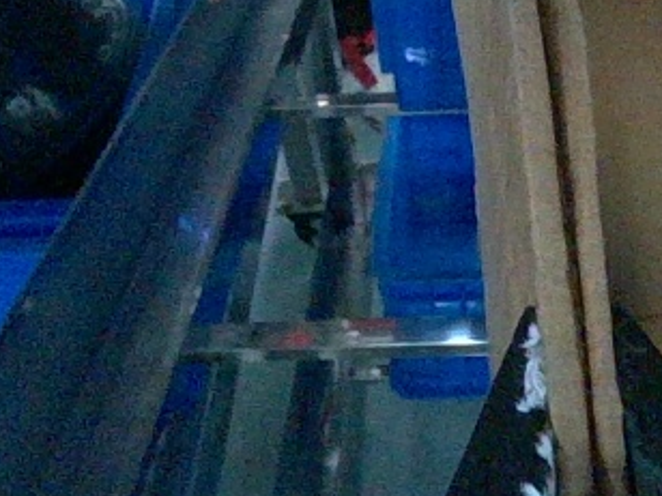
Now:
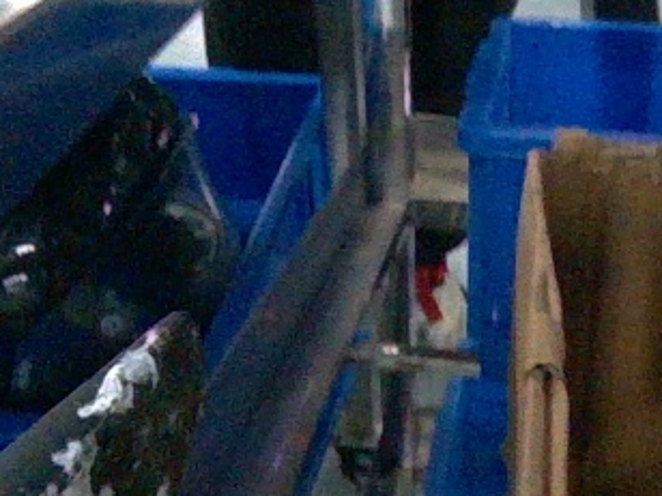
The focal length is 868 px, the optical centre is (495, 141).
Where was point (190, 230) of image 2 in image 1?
[87, 11]
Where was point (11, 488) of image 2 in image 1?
on the gripper
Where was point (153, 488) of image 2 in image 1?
on the gripper
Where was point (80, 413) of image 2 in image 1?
on the gripper
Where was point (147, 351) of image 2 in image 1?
on the gripper
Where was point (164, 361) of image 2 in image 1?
on the gripper
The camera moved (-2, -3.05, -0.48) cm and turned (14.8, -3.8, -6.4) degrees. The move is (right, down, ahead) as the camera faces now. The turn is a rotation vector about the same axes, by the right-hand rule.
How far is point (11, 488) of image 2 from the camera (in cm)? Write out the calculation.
In image 1: it moves with the camera, so can't triangulate
Depth by eye ≈ 7.0 cm
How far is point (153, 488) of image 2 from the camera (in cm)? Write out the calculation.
In image 1: it moves with the camera, so can't triangulate
Depth by eye ≈ 8.5 cm
